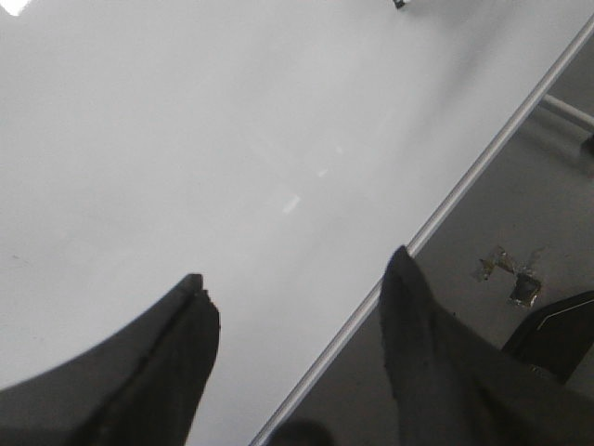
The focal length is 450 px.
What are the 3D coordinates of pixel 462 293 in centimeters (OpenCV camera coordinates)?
(40.1, 22.1, 111.4)

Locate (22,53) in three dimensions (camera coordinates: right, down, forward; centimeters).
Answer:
(-14.4, -7.8, 24.1)

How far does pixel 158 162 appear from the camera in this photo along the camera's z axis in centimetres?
29.5

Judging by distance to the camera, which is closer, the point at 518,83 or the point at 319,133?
the point at 319,133

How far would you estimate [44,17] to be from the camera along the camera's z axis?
0.241 metres

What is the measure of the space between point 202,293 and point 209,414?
1.027ft

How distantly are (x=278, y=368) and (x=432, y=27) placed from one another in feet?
1.046

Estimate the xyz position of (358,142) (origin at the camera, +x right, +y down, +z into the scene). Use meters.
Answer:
(0.050, -0.049, 0.375)

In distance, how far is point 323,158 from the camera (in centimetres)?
36.2

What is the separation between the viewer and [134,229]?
30.1 cm

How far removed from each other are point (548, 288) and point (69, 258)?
3.587ft

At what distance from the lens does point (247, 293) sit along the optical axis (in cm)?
36.4

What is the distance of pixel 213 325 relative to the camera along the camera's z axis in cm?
12.0

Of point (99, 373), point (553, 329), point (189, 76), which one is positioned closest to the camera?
point (99, 373)

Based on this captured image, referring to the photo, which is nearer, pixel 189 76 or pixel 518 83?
pixel 189 76

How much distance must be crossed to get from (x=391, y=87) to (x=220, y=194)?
167 millimetres

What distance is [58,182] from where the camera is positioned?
269 mm

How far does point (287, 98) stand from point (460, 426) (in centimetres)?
27.8

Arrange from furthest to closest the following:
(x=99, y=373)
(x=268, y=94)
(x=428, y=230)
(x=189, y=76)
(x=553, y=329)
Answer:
(x=553, y=329) > (x=428, y=230) > (x=268, y=94) > (x=189, y=76) > (x=99, y=373)

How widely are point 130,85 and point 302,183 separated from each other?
0.145m

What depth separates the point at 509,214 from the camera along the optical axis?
115.5 cm

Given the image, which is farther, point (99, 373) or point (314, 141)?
point (314, 141)

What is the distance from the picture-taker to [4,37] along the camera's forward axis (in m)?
0.235
